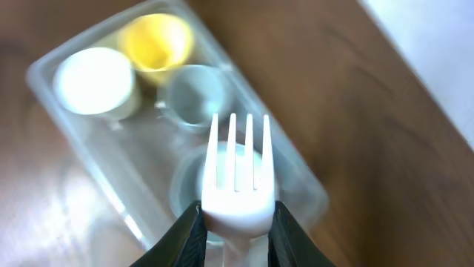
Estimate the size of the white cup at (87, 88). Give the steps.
Real size ~ 8.5 cm
Edges: (58, 97), (134, 74)
Size in the image = sqrt((134 - 58)**2 + (97 - 74)**2) = 79 px
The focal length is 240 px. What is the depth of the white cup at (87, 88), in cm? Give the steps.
Depth = focal length * real size / size in the image = 240 * 8.5 / 79 = 25.8 cm
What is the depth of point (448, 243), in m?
0.382
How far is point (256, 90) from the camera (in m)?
0.390
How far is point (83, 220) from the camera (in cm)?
32.3
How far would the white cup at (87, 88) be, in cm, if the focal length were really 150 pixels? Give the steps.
Depth = focal length * real size / size in the image = 150 * 8.5 / 79 = 16.1 cm
